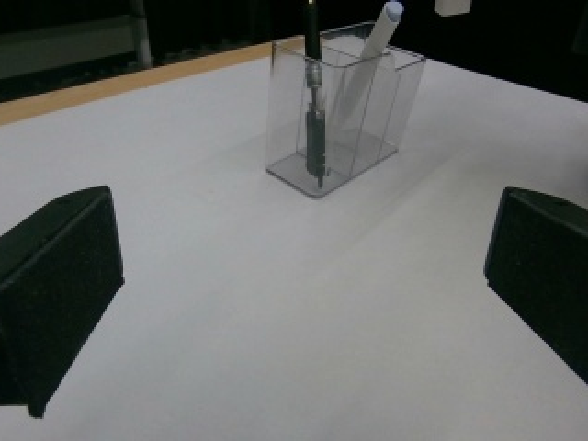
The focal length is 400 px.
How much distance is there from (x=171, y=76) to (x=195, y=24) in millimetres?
2202

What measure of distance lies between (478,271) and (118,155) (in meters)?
0.293

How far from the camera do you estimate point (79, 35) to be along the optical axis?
61.54 inches

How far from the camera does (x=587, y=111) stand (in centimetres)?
49.8

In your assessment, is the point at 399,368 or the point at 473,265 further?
the point at 473,265

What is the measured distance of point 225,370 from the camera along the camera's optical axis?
0.630 feet

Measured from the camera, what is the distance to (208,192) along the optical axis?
306 mm

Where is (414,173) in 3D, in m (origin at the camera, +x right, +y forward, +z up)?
(0.104, 0.353, 0.041)

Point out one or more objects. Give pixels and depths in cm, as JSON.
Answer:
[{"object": "holder", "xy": [362, 138], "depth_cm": 31.4}, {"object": "black pen", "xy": [311, 118], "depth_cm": 27.6}]

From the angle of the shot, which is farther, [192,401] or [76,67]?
[76,67]

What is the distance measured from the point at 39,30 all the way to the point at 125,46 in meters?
0.344

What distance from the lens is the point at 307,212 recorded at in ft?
0.977

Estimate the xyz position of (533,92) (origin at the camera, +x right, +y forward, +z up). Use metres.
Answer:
(0.314, 0.536, 0.168)

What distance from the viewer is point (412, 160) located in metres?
0.372

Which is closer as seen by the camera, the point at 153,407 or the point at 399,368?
the point at 153,407

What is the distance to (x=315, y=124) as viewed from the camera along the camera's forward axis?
277 mm

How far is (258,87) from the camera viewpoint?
478 millimetres
